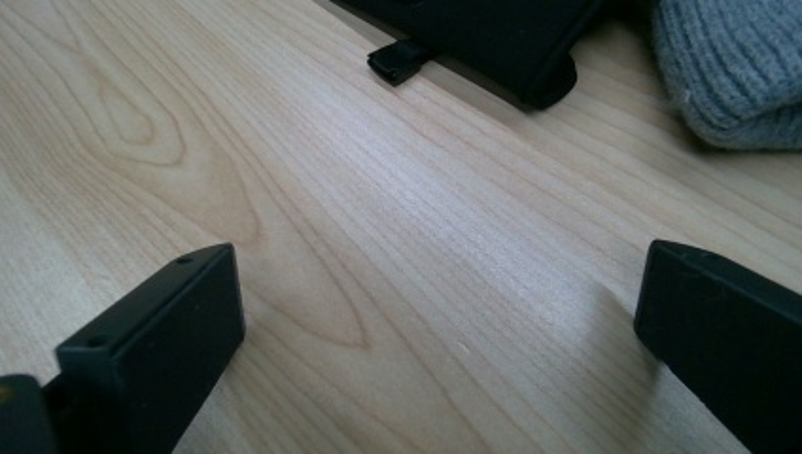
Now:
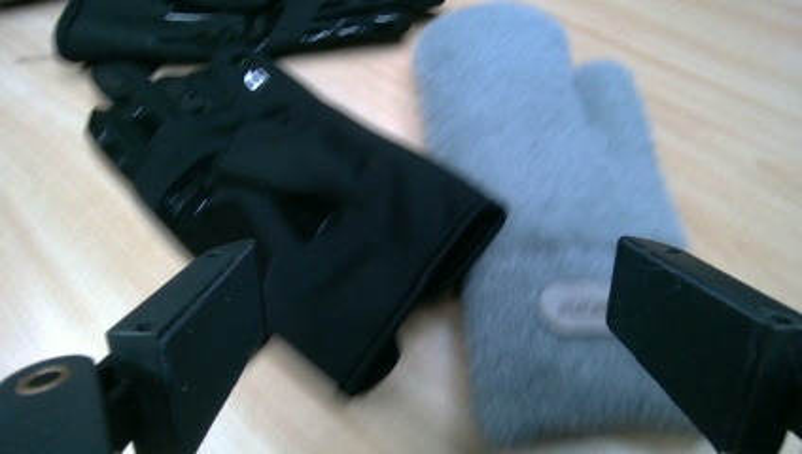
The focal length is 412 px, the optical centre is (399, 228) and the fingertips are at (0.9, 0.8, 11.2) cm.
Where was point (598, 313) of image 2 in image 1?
out of view
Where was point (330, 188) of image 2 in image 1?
out of view
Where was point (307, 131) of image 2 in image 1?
out of view
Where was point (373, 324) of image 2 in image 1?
[550, 33]
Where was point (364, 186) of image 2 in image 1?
out of view
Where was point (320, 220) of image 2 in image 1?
out of view
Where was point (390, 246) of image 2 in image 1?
out of view
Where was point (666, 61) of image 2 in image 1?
out of view
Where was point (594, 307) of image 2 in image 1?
out of view
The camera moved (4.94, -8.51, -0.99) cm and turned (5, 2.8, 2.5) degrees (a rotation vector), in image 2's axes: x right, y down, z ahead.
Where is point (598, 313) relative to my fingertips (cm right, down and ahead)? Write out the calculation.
Match in image 1: out of view, so can't triangulate
Depth ≈ 13.5 cm
Right of the camera = (x - centre x) × depth / focal length = (598 - 399) × 13.5 / 412 = 6.5 cm
Down from the camera = (y - centre y) × depth / focal length = (313 - 228) × 13.5 / 412 = 2.8 cm
Offset = (right, down, depth) - fingertips = (6.5, 2.8, 13.5) - (0.9, 0.8, 11.2) = (5.6, 2.0, 2.3) cm
Between the fingers? no
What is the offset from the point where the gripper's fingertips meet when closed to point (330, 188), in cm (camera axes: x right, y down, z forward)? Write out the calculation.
Match in image 1: out of view, so can't triangulate
Depth ≈ 16.3 cm
Right of the camera = (x - centre x) × depth / focal length = (330 - 399) × 16.3 / 412 = -2.7 cm
Down from the camera = (y - centre y) × depth / focal length = (188 - 228) × 16.3 / 412 = -1.6 cm
Offset = (right, down, depth) - fingertips = (-2.7, -1.6, 16.3) - (0.9, 0.8, 11.2) = (-3.6, -2.4, 5.1) cm
Between the fingers? no
